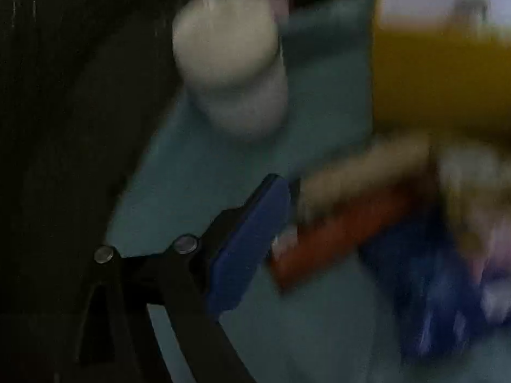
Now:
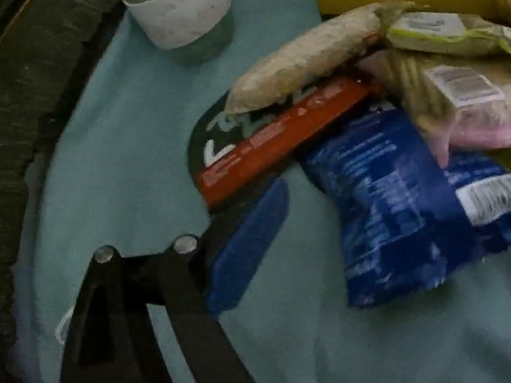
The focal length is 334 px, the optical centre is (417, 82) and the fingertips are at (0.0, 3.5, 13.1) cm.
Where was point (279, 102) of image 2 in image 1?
[339, 202]
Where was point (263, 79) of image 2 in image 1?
[330, 189]
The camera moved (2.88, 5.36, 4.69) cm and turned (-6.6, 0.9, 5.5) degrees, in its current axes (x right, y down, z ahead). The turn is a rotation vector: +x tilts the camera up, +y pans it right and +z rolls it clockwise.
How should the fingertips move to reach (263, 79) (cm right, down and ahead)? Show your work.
Same point in image 1: (330, 189)
Lens distortion: too large to triangulate
Depth by eye ≈ 16.9 cm
Right of the camera ≈ -8.4 cm
Down from the camera ≈ -0.2 cm
Offset = (right, down, depth) - fingertips = (-8.4, -0.2, 16.9) - (0.0, 3.5, 13.1) = (-8.4, -3.7, 3.8) cm
Between the fingers? no
